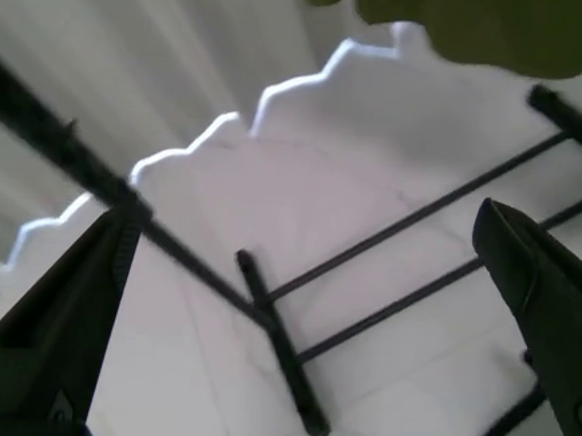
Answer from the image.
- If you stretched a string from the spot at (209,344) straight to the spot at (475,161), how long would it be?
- 659mm
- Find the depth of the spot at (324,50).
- 1139mm
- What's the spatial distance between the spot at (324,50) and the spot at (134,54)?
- 479mm
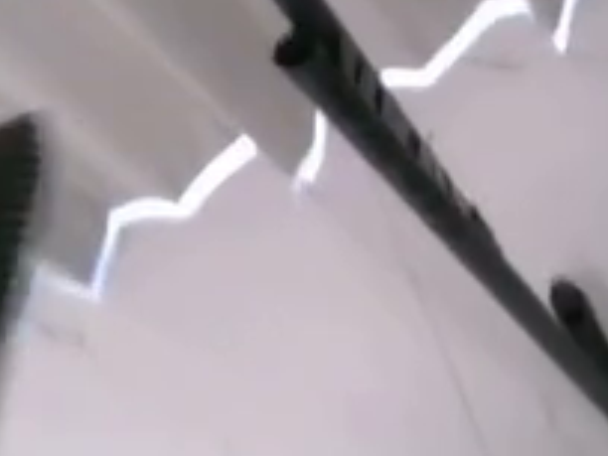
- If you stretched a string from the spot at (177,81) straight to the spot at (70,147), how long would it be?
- 200mm
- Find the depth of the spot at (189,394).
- 1312mm
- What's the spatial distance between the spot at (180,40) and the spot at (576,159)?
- 510mm
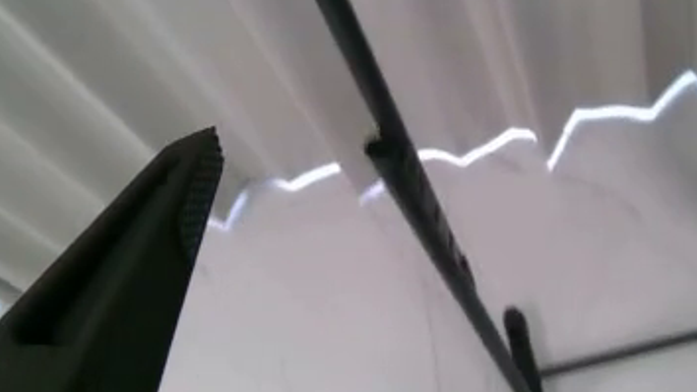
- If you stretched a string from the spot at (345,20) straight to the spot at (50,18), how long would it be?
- 900mm
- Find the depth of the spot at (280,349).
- 1312mm
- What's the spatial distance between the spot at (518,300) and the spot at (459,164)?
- 366mm
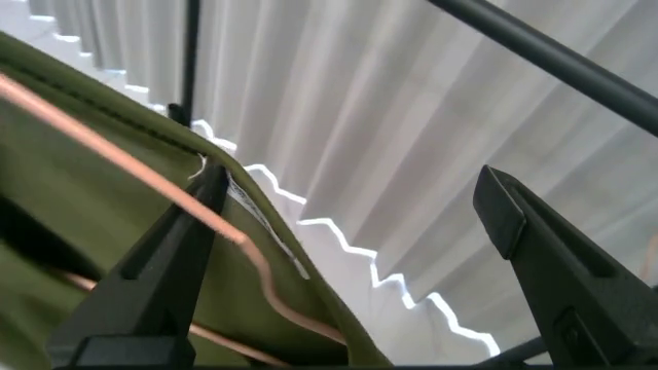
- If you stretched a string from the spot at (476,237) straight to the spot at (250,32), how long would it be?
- 1066mm
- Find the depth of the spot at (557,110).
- 826mm
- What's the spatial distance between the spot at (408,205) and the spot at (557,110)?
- 550mm
